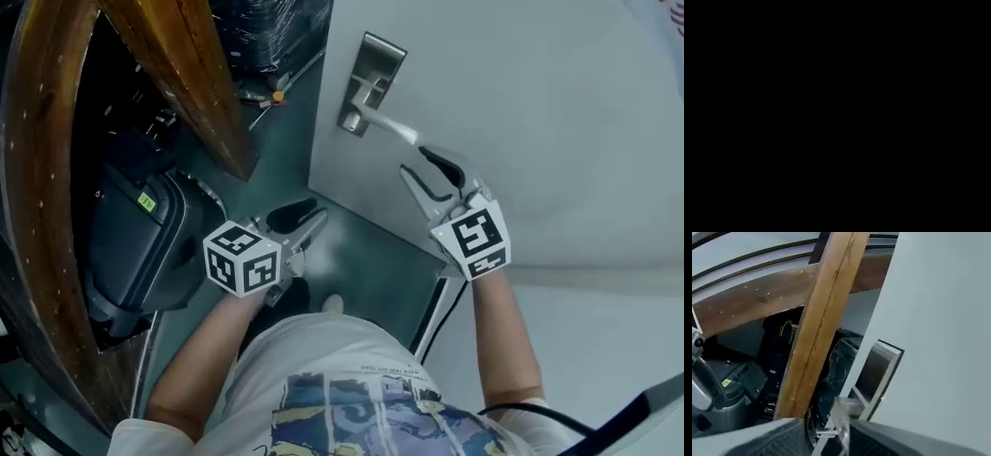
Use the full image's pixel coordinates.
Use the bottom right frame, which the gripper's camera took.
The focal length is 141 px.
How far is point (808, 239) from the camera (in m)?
1.581
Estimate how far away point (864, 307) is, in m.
1.724
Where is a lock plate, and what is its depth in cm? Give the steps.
Position in the image: (876, 374)
Opposite edges: (862, 402), (890, 344)
Size in pixels = √((890 - 862)² + (402 - 344)²) = 64 px
Actual size ≈ 10.6 cm
Distance = focal length · actual size / size in pixels = 141 · 10.6 / 64 = 23.4 cm
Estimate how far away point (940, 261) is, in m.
0.143
